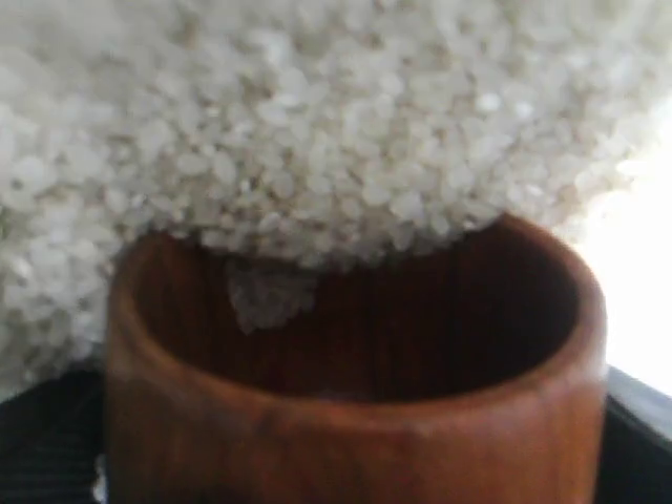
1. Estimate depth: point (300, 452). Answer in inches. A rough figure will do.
Around 2 inches.
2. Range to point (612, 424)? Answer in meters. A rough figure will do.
I'd say 0.08 meters.
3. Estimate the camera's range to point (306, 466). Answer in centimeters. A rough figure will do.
I'd say 6 centimeters.
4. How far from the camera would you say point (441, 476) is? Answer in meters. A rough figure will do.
Its depth is about 0.06 meters.
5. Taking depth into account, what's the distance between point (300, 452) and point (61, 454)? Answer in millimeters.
Roughly 38 millimeters.
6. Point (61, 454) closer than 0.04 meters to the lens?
nope
